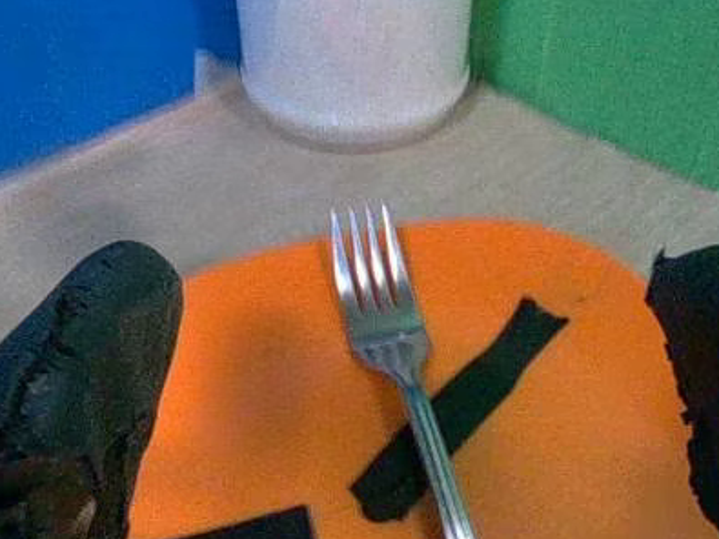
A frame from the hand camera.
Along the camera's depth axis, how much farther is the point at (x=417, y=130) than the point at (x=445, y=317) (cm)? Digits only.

7.5

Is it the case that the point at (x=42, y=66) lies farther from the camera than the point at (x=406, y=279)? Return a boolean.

True

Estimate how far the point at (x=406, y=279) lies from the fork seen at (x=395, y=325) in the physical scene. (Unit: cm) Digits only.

1.8

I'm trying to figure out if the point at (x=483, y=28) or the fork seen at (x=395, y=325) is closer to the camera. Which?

fork seen at (x=395, y=325)

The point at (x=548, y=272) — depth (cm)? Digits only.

25.8

